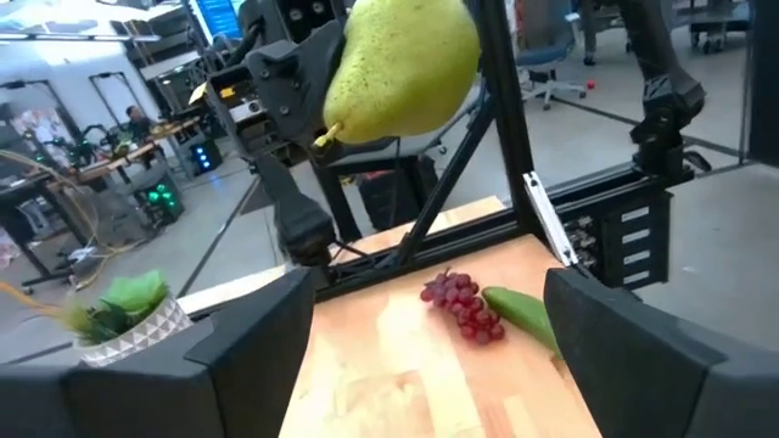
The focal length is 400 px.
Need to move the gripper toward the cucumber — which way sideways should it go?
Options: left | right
right

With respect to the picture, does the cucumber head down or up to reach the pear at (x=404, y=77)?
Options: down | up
up

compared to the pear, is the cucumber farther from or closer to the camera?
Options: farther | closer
farther

